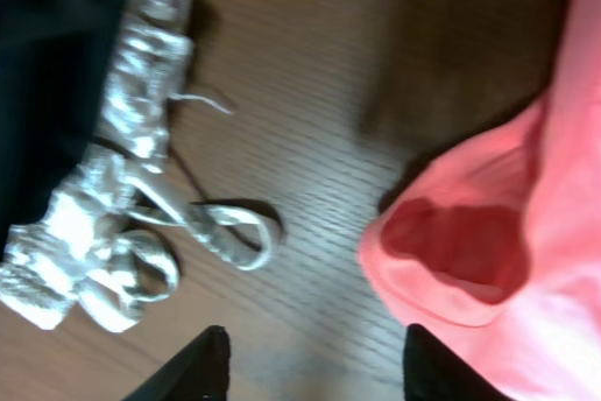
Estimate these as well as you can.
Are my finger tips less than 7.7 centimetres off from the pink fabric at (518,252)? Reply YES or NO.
NO

